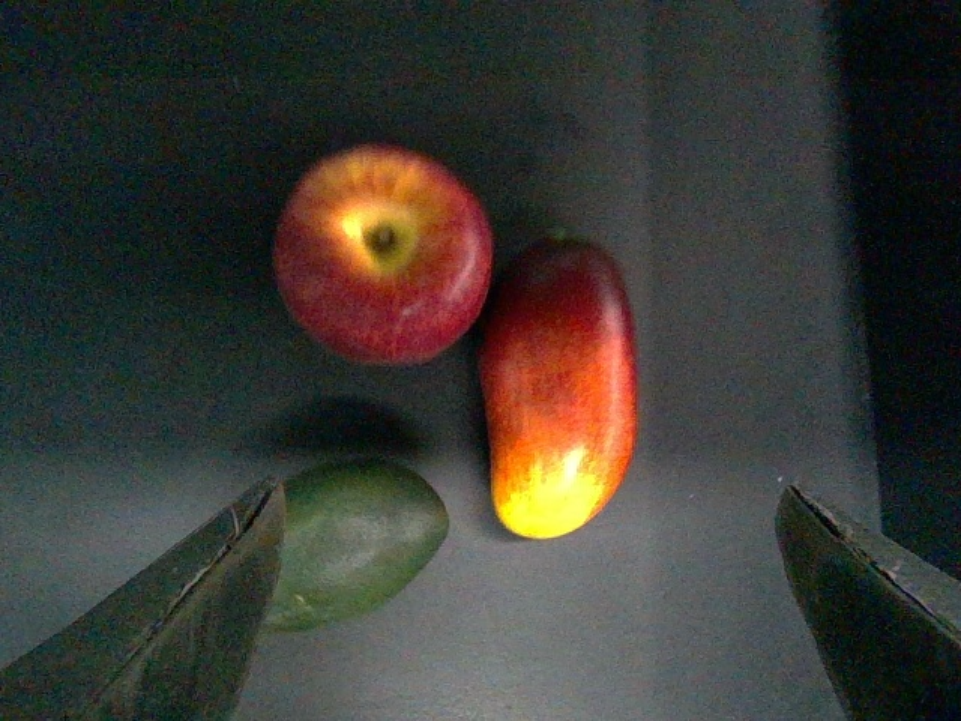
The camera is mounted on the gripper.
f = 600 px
Right now, the apple at (382, 244) is 9 centimetres from the gripper tips.
